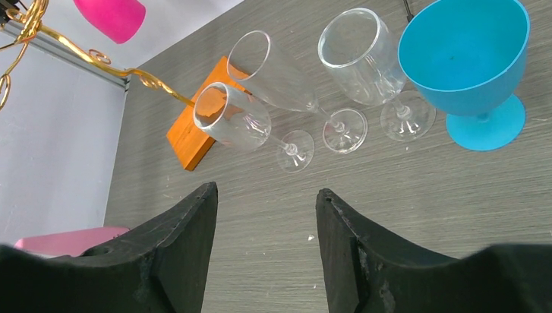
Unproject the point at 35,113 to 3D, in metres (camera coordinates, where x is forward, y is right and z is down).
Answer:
(0.797, -0.597, -0.106)

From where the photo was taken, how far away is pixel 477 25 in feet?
0.89

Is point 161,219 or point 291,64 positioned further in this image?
point 291,64

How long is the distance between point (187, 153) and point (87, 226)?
0.43 meters

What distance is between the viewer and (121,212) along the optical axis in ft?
2.51

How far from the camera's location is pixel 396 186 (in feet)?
1.32

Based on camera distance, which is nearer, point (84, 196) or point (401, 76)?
point (401, 76)

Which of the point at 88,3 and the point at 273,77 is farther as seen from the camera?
the point at 88,3

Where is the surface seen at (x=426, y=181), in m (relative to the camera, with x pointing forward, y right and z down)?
(0.383, 0.175, 0.030)

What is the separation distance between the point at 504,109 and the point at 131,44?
0.85 meters

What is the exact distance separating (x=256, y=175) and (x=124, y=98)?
65.2cm

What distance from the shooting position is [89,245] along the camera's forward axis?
632mm

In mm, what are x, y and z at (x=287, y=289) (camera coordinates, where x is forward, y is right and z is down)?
(449, 15, 182)

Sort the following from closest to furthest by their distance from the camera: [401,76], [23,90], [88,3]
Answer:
1. [401,76]
2. [88,3]
3. [23,90]

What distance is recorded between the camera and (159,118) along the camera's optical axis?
783 millimetres

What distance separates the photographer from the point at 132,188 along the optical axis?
76.5cm

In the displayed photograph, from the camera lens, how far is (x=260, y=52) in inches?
12.66

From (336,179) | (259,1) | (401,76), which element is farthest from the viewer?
(259,1)

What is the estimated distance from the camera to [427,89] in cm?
24.4

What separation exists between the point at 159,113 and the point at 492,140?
26.75 inches

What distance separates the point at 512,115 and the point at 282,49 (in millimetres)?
254

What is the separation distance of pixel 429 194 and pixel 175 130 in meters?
0.51

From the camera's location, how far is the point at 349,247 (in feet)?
0.28
